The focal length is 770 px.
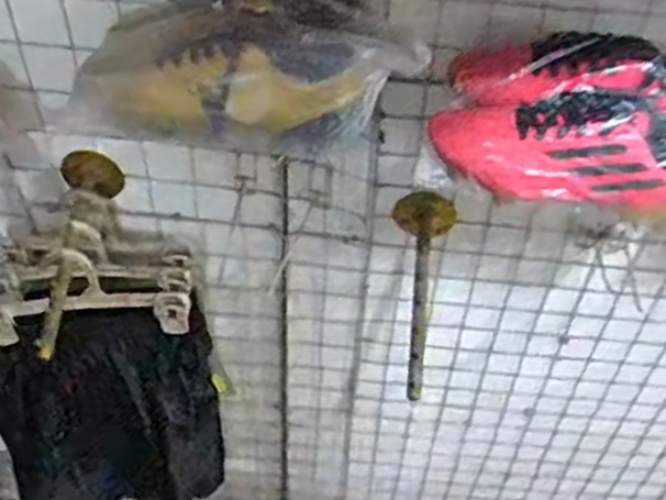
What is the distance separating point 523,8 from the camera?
2.396 feet

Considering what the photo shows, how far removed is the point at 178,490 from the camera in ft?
3.629

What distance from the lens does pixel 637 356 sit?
111.5 cm

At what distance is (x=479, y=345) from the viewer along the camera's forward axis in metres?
1.134

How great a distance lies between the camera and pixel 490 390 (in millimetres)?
1217

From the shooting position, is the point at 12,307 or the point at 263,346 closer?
the point at 12,307

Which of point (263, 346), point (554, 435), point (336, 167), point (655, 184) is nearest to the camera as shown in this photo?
point (655, 184)

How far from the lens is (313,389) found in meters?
1.260

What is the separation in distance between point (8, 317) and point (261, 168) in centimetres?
34.9

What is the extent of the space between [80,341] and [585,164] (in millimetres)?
645

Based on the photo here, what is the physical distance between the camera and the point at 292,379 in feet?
4.066

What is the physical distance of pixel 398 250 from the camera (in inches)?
39.41

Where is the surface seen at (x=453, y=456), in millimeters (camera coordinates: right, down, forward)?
(216, 370, 1373)

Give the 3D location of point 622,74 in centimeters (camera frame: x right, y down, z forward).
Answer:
(24.4, -14.8, 64.3)

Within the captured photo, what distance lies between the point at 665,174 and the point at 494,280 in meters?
0.415

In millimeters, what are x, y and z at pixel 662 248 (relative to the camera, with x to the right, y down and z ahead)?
(405, -1, 934)

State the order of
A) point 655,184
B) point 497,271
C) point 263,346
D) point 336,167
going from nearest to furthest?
point 655,184, point 336,167, point 497,271, point 263,346

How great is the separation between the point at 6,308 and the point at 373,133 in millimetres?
479

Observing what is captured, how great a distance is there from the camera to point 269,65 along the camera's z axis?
2.026 ft

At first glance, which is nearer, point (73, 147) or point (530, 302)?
point (73, 147)

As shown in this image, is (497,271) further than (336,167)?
Yes

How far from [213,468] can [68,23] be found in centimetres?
66.7

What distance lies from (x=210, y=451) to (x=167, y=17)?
67.2 centimetres
